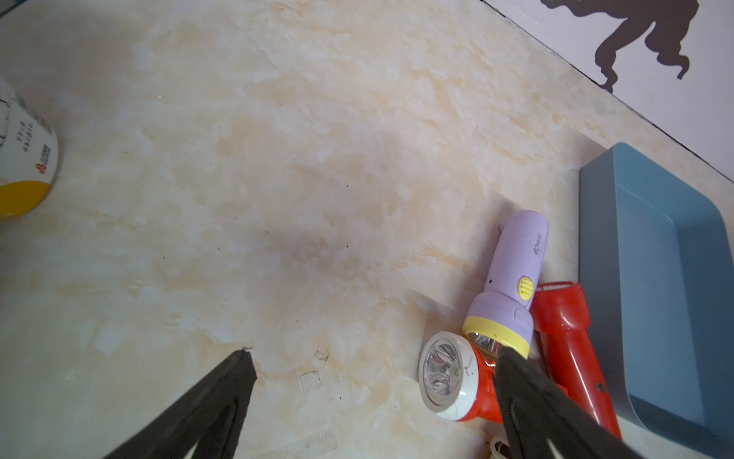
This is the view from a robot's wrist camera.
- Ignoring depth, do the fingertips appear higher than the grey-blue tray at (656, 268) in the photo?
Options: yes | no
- no
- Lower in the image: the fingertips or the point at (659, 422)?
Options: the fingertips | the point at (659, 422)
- the point at (659, 422)
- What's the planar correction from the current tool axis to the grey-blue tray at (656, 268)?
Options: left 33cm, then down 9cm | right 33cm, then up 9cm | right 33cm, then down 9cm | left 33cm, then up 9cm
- right 33cm, then down 9cm
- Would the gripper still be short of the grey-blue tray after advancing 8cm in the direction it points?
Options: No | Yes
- Yes
